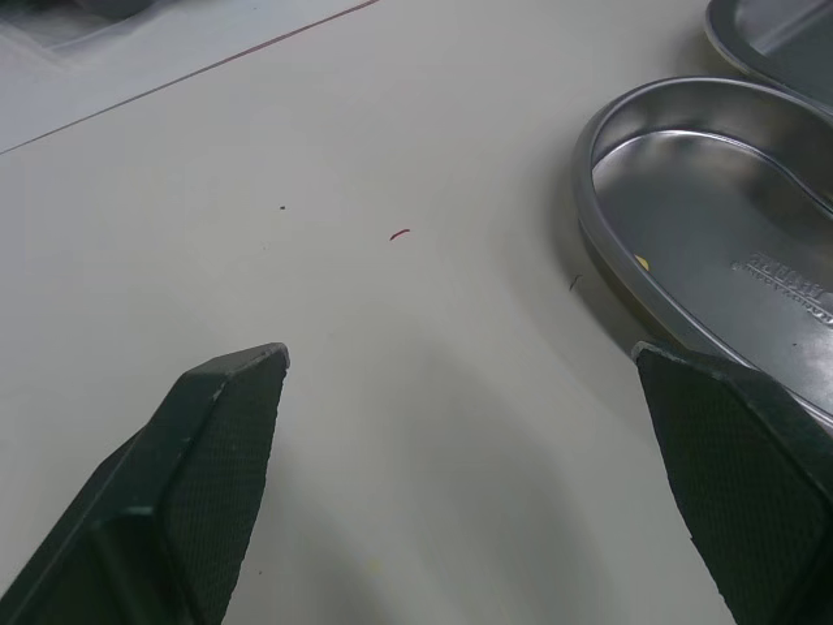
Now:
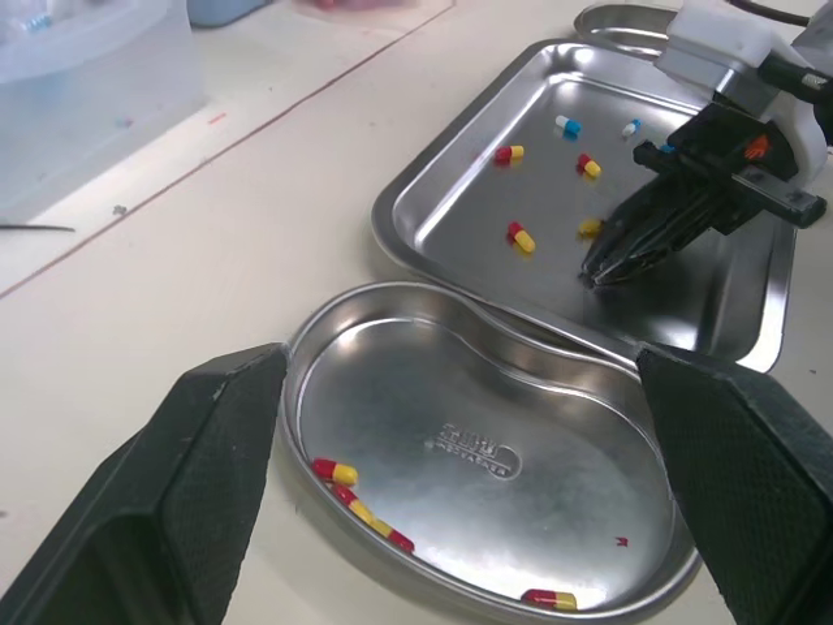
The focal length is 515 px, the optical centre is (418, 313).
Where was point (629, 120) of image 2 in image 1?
out of view
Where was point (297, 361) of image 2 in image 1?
[602, 136]
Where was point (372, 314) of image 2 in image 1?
[682, 123]
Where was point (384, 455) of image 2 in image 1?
[680, 264]
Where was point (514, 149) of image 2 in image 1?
out of view
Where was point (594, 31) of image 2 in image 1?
out of view
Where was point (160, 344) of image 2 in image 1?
[441, 104]
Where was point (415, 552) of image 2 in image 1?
hidden
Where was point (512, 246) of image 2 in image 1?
out of view
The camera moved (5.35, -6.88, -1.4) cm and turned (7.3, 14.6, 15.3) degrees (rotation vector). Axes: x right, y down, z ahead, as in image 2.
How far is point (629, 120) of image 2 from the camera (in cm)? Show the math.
Same point in image 1: out of view, so can't triangulate
Depth by eye: about 38.4 cm
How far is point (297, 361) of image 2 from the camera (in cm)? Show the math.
Same point in image 1: (602, 136)
Lens distortion: small
Corrected for the turn = (602, 136) rotated by (-7.3, -14.6, -15.3) degrees = (421, 190)
Shift in y = 190 - 361 = -171 px
Pixels from centre = 190 - 313 = -123 px
Depth = (focal length * move down - pixels from centre * move ahead) / shift = (515 * (-6.88) - (-123) * (-1.4)) / (-171) = (-3543.2 - 172.2) / (-171) = -3715.4 / (-171) = 21.7 cm
